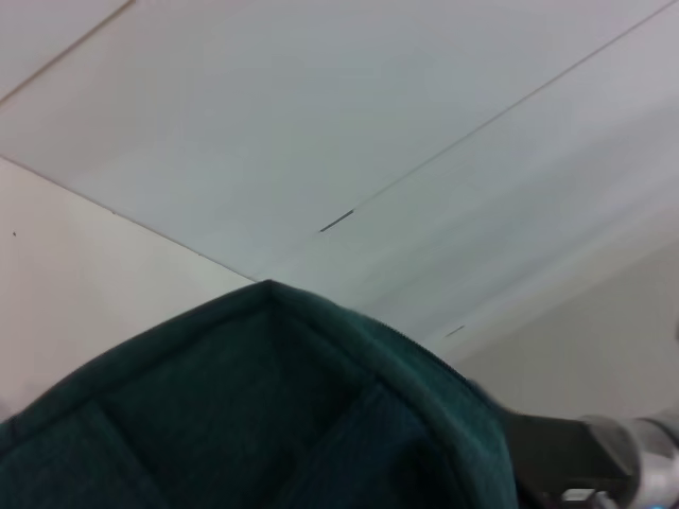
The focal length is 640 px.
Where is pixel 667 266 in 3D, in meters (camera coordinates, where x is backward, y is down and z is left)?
(-1.531, 0.022, -0.785)

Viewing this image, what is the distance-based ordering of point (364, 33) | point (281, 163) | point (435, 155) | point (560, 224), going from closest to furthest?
point (364, 33) < point (281, 163) < point (435, 155) < point (560, 224)

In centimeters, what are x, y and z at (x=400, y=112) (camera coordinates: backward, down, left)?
(-58.7, -13.1, -6.1)

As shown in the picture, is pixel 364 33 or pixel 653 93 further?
pixel 653 93

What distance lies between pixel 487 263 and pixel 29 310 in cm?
81.6

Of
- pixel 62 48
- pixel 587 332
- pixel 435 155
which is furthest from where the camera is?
pixel 587 332

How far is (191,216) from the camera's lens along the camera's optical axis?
1.923 feet

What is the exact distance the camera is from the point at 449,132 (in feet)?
2.142

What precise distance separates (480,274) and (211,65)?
0.750 meters

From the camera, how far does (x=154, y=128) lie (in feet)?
1.546

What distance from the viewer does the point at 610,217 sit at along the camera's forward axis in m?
1.145

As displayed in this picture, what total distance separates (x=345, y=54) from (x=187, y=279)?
0.809 feet

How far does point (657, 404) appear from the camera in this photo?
148.9 cm

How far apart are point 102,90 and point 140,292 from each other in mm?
159

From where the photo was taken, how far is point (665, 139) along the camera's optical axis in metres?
0.931

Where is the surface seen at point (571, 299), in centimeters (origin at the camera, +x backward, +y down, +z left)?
(-157.3, 10.3, -57.6)

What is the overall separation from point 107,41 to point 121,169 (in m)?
0.122

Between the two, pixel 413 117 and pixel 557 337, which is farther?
pixel 557 337

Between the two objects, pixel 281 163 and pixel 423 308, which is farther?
pixel 423 308

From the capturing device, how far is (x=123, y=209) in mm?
536

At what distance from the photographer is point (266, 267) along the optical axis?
0.737 meters

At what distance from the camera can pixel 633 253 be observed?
4.783 ft

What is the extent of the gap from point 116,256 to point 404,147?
29.8cm
